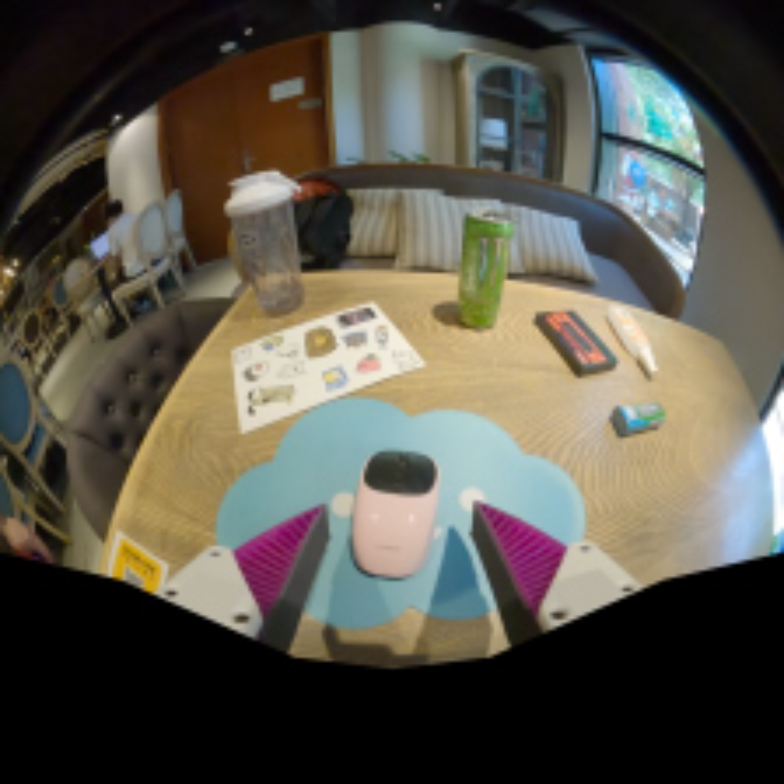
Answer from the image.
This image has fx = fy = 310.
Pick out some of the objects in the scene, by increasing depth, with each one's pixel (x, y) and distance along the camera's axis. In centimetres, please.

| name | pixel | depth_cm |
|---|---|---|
| pink computer mouse | [397, 491] | 20.4 |
| small battery | [642, 418] | 25.3 |
| blue cloud-shaped mat | [320, 456] | 27.1 |
| green bottle | [488, 236] | 29.5 |
| clear plastic shaker bottle | [260, 211] | 30.6 |
| white sticker sheet | [278, 376] | 34.6 |
| black rectangular box | [568, 334] | 35.8 |
| white tube | [624, 327] | 36.6 |
| striped pillow | [547, 243] | 94.0 |
| striped pillow | [432, 225] | 98.5 |
| black backpack | [323, 218] | 106.2 |
| striped pillow | [376, 211] | 112.3 |
| white chair | [176, 225] | 209.1 |

